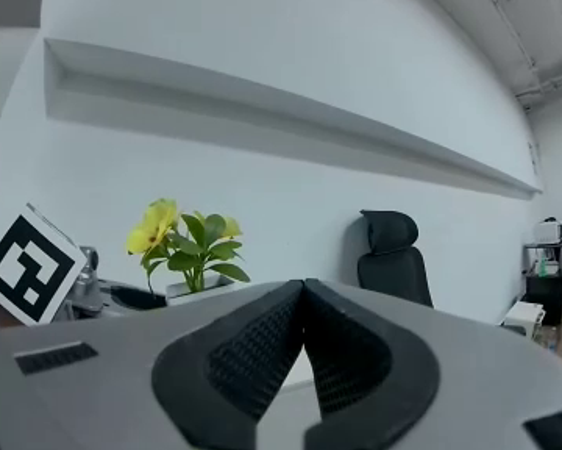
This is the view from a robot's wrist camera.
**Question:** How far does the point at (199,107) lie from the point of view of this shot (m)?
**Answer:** 0.649

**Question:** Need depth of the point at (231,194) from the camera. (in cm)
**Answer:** 70.8

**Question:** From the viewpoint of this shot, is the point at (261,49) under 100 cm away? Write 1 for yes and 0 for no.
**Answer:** 1

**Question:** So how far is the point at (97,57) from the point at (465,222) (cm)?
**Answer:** 207.4

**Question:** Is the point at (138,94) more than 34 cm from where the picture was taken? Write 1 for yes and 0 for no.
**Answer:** 1

